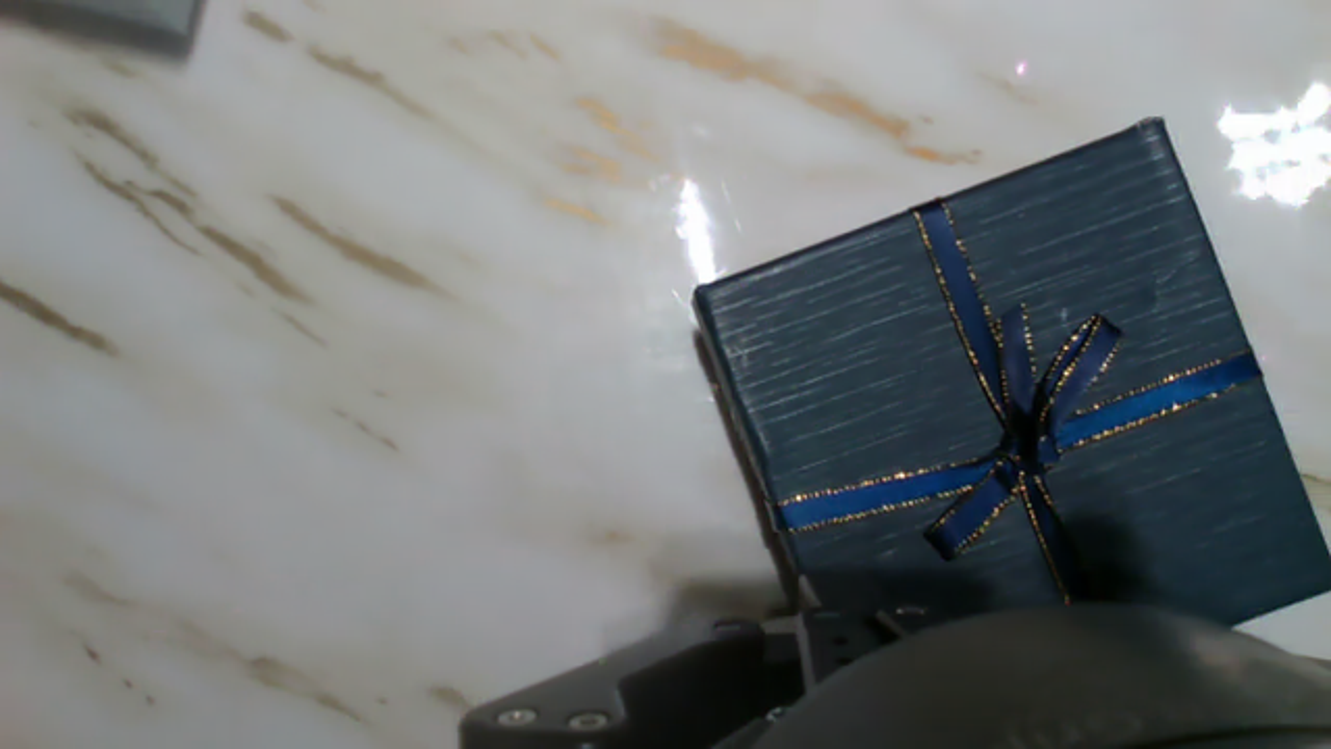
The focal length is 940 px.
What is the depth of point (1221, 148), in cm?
35.5
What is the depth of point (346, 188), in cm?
36.0
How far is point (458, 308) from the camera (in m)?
0.358
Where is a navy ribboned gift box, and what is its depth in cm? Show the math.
Position in the image: (986, 371)
Edge pixels: (774, 528), (1247, 351)
Apparent span = √((1247 - 774)² + (528 - 351)²) = 505 px
Actual span ≈ 14.0 cm
Distance from the camera = focal length · actual span / apparent span = 940 · 14.0 / 505 = 26.1 cm
